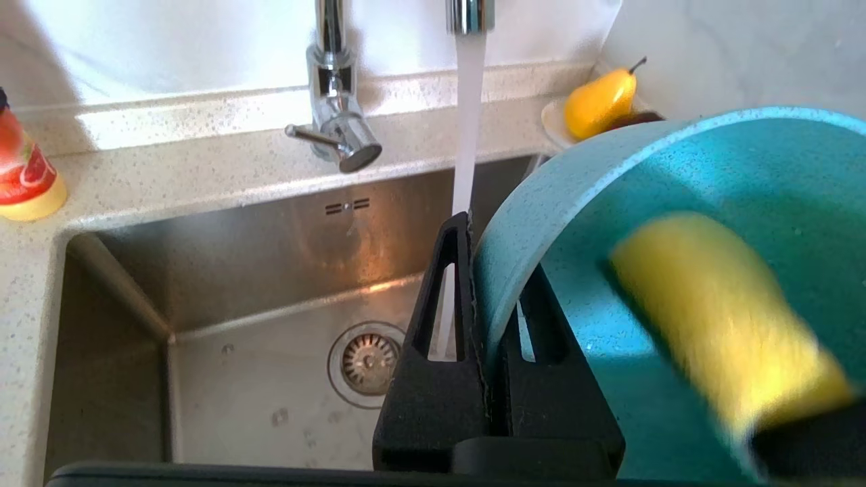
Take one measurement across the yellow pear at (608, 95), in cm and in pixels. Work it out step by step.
Physical size ≈ 5.1 cm
Edges: (599, 77), (618, 117)
Size in the image = √((618 − 599)² + (117 − 77)²) = 44 px
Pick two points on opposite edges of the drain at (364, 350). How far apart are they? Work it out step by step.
Physical size ≈ 10.7 cm
Edges: (349, 401), (374, 321)
Size in the image = √((374 − 349)² + (401 − 321)²) = 84 px
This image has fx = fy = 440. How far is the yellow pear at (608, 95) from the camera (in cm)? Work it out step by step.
Depth = focal length × physical size / size in the image = 440 × 5.1 / 44 = 51.0 cm
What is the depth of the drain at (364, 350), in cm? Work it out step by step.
Depth = focal length × physical size / size in the image = 440 × 10.7 / 84 = 56.0 cm
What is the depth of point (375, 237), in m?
0.538
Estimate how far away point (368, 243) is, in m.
0.542
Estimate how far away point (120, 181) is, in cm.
41.1
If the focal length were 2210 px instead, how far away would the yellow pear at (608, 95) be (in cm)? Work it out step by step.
Depth = focal length × physical size / size in the image = 2210 × 5.1 / 44 = 256.2 cm
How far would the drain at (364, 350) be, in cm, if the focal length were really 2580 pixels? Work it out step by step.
Depth = focal length × physical size / size in the image = 2580 × 10.7 / 84 = 328.6 cm
